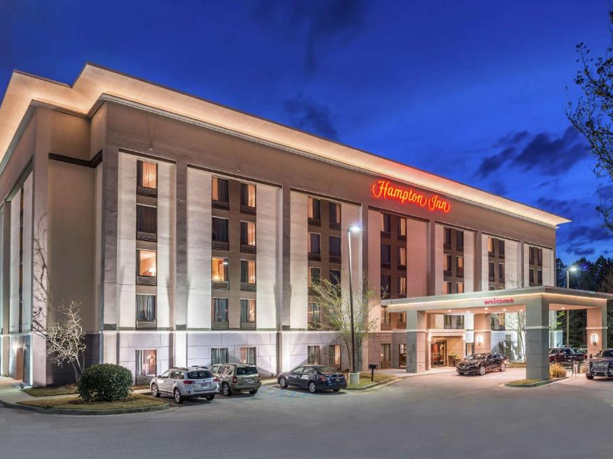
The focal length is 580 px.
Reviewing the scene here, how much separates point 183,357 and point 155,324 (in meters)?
2.78

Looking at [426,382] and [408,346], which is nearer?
[426,382]

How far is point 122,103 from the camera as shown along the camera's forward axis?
1424 inches

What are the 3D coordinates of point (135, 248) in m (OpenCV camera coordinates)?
(-10.79, 1.19, 36.56)

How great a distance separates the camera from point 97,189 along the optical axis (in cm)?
3692

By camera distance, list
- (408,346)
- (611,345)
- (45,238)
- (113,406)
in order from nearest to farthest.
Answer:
(113,406) < (45,238) < (408,346) < (611,345)

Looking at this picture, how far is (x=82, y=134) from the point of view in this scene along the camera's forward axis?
38188 mm

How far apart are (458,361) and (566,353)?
10372mm

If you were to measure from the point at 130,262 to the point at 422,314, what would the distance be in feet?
74.7

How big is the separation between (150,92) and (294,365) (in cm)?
2192

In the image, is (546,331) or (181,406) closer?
(181,406)

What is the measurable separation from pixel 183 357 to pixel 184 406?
11.8 metres

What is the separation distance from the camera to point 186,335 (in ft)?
122

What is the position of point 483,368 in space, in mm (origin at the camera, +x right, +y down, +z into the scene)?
(12718, 10009, 41770)

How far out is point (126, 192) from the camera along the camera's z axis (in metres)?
36.5

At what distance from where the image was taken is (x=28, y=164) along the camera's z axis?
39193 millimetres

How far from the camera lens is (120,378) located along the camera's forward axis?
2537 centimetres

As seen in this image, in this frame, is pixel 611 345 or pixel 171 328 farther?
pixel 611 345

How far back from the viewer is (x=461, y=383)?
119 ft

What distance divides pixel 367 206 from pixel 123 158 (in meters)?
22.2

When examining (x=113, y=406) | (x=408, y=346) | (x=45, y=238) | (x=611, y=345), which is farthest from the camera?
(x=611, y=345)

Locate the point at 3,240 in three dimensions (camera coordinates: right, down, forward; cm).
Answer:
(-2689, 101, 5124)

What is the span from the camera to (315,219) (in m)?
47.4
